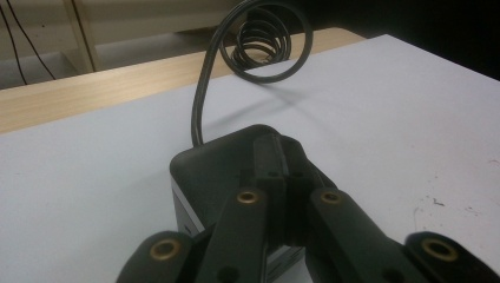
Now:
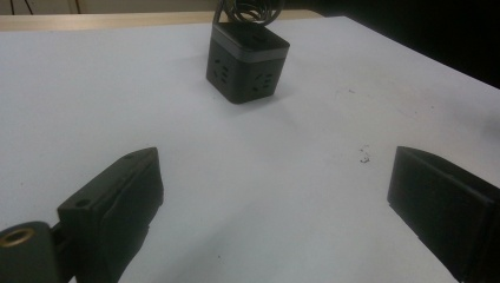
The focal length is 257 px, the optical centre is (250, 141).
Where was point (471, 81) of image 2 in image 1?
out of view
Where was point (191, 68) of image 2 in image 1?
[153, 206]
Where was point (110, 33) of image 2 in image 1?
[26, 137]
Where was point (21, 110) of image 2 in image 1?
out of view
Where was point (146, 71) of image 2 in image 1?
[62, 235]
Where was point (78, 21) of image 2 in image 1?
[5, 100]
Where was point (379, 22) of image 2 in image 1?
[434, 36]
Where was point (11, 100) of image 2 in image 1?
out of view
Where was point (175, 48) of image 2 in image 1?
[132, 155]
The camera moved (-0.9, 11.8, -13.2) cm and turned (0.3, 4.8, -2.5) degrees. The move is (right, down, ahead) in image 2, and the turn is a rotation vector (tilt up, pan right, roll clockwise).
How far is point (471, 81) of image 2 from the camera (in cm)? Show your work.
Same point in image 1: out of view, so can't triangulate
Depth by eye: about 47.5 cm
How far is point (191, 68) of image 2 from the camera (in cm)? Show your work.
Same point in image 1: (153, 206)
Lens distortion: small
With the camera's turn undone = (153, 206) rotated by (-0.3, -4.8, 2.5) degrees = (124, 205)
Disparity in y = 205 - 68 = 137 px
Pixels from centre = 205 - 141 = 64 px
Depth = (focal length * move down - pixels from centre * move ahead) / disparity = (257 * 11.8 - 64 * (-13.2)) / 137 = (3032.6 - (-844.8)) / 137 = 3877.4 / 137 = 28.3 cm
